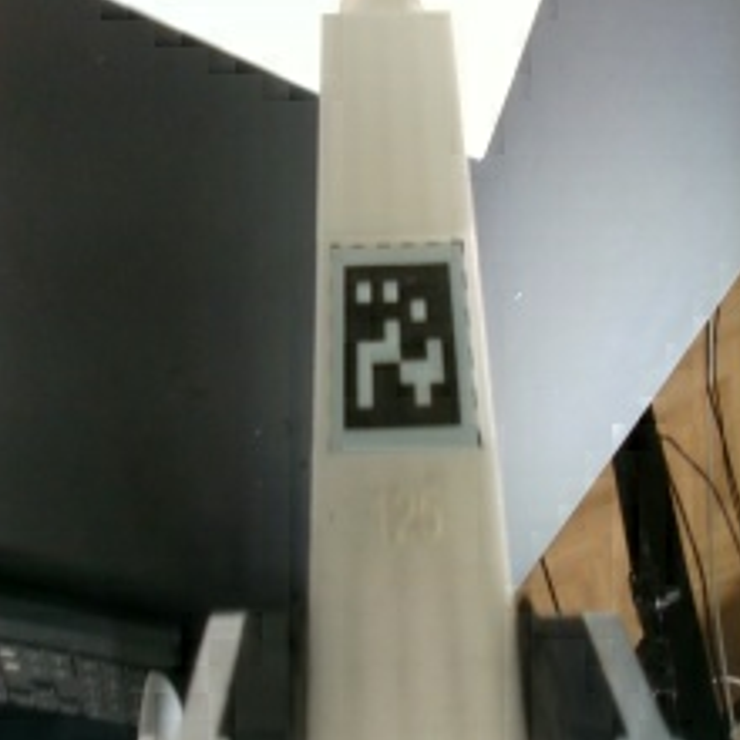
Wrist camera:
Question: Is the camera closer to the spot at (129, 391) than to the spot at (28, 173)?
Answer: no

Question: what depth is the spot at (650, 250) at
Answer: approximately 0.263 m

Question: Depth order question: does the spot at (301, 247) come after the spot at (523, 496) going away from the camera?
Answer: no

